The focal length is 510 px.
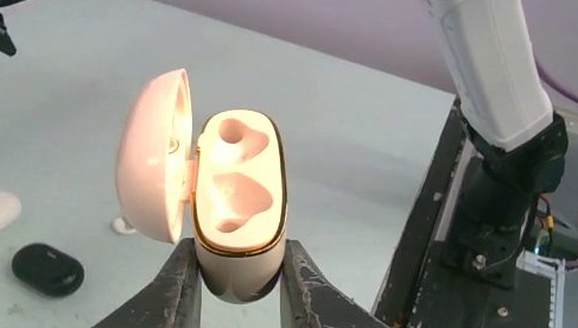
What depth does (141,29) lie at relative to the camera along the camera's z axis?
2.711 feet

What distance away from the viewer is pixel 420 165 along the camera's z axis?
25.42 inches

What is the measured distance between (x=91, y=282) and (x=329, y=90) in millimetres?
444

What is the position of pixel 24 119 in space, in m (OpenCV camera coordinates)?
(-0.324, -0.055, 0.604)

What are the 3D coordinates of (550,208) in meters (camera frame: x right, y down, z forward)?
(0.295, 0.051, 0.594)

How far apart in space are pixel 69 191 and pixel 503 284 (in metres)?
0.446

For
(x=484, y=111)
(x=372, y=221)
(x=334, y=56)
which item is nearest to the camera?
(x=484, y=111)

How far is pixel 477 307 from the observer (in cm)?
47.9

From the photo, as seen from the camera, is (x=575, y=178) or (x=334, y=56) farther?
(x=334, y=56)

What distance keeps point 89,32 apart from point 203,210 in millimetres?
768

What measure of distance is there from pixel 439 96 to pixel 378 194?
0.871 feet

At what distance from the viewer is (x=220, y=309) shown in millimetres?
439

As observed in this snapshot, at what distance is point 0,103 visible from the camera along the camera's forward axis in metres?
0.622

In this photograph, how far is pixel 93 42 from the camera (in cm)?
77.3

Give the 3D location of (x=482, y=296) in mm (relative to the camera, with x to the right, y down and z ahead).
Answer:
(183, 126, 490)

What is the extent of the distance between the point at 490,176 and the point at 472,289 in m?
0.113

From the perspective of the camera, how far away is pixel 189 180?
5.01 inches

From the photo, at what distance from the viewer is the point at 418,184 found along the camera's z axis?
2.018 feet

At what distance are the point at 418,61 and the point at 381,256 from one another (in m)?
0.426

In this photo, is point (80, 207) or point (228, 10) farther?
point (228, 10)

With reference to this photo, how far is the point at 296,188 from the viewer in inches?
22.69

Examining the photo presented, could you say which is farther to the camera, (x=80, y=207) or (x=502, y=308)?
(x=80, y=207)

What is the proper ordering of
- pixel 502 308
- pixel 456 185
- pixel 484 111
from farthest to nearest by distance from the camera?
pixel 456 185, pixel 502 308, pixel 484 111
